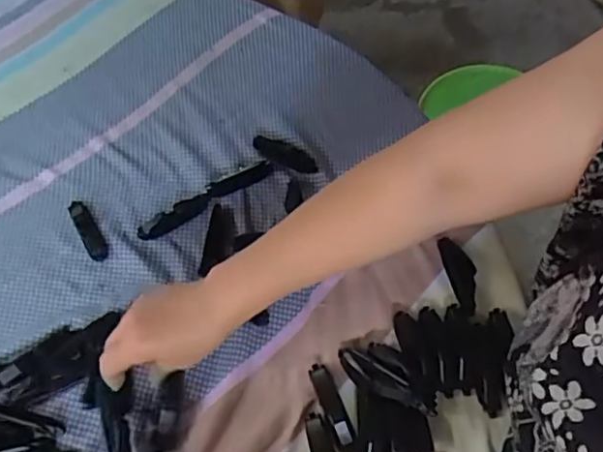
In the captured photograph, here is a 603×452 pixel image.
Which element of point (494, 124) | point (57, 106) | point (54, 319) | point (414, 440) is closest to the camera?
point (494, 124)

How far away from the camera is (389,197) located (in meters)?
0.399

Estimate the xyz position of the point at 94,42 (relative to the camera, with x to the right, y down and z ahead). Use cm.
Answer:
(-28.1, -25.0, 79.2)

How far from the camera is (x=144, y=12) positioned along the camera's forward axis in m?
0.837

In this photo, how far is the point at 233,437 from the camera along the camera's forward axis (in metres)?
0.503

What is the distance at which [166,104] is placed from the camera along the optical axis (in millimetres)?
715

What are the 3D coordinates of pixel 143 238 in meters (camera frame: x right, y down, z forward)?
(-0.165, 0.013, 0.612)

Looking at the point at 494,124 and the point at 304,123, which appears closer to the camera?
the point at 494,124

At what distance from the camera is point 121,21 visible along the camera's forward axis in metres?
0.827

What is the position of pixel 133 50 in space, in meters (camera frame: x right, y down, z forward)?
(-0.219, -0.228, 0.759)

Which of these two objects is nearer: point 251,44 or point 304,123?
point 304,123

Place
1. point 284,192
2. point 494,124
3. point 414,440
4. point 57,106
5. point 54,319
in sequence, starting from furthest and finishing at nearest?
point 57,106
point 284,192
point 54,319
point 414,440
point 494,124

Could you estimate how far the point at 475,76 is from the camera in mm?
1375

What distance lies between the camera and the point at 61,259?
60.8 cm

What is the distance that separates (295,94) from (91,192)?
26.0 centimetres

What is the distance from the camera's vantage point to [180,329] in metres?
0.466

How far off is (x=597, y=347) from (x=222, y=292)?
0.901ft

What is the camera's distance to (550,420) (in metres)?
0.286

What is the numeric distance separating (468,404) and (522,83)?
0.295 metres

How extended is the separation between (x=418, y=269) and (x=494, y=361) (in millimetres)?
109

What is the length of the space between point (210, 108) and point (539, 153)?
0.455m

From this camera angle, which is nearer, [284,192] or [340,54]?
[284,192]

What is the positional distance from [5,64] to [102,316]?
1.315 ft
